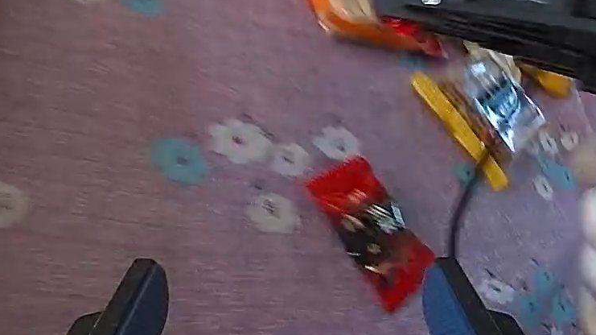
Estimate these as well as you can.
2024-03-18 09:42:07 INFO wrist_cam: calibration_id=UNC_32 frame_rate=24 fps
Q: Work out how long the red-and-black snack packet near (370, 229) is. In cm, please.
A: The maximum extent of the red-and-black snack packet near (370, 229) is roughly 6.6 cm.
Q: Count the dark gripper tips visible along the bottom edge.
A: Two.
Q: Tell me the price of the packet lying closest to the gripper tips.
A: Can't tell from the photo.
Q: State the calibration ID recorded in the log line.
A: UNC_32
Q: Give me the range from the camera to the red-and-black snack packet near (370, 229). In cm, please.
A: The z-distance from the camera to the red-and-black snack packet near (370, 229) is 20.4 cm.
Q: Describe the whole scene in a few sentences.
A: Several shiny, colorful packets lie on a mauve cloth printed with white and blue flowers. A red packet with a dark middle sits apart from the others, which are grouped near the upper right under a blurry dark object. Dark gripper tips show at the bottom edge.
